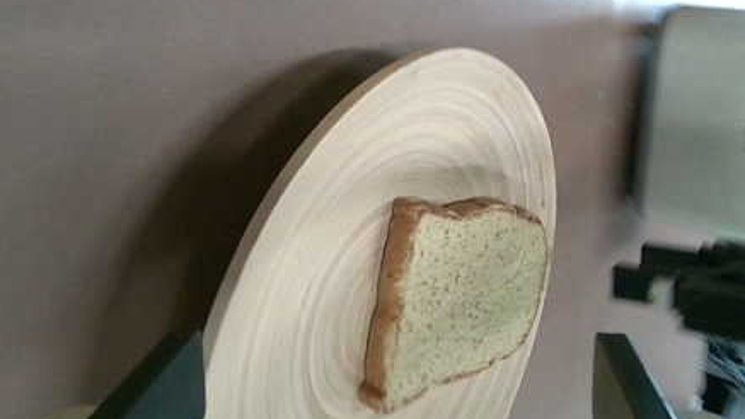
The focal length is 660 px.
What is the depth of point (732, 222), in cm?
68.9
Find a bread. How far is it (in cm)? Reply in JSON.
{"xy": [462, 275], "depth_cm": 39.0}
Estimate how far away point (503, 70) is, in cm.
37.6
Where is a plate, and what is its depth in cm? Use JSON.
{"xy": [444, 126], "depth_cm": 36.5}
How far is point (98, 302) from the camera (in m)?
0.238
